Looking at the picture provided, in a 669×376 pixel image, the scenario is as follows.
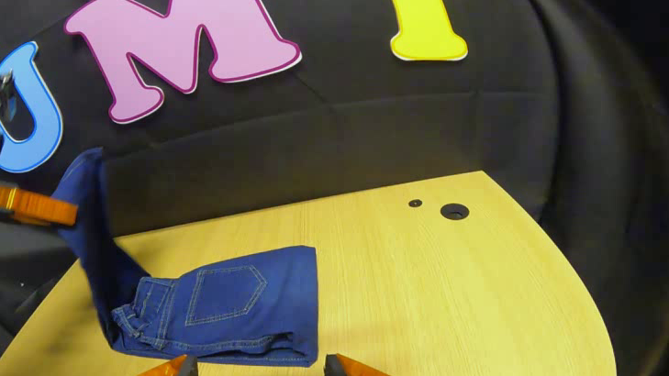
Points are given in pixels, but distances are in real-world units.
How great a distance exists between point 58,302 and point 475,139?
988 mm

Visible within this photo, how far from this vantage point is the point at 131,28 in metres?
0.328

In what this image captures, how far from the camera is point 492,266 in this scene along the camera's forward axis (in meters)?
0.353

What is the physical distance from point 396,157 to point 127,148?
50.8 centimetres

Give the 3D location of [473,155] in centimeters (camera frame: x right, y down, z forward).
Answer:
(29.5, -8.6, 56.7)

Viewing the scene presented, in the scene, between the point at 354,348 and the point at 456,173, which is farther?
the point at 456,173

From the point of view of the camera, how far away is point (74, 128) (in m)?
0.390

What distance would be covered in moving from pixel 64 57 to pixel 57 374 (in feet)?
2.123

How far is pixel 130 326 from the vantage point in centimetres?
28.1

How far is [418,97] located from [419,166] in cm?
15.5

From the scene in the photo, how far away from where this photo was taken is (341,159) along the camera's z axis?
1.771 ft

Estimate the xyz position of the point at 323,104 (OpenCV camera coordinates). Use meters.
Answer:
(-0.011, -0.157, 0.471)

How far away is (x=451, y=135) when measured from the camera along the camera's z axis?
53.6cm

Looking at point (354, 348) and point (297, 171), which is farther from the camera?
point (297, 171)

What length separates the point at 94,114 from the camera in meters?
0.388

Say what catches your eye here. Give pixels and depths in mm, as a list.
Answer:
- pale wooden table (469, 299): 311 mm
- dark blue denim jeans (230, 303): 322 mm

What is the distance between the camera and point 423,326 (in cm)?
28.8
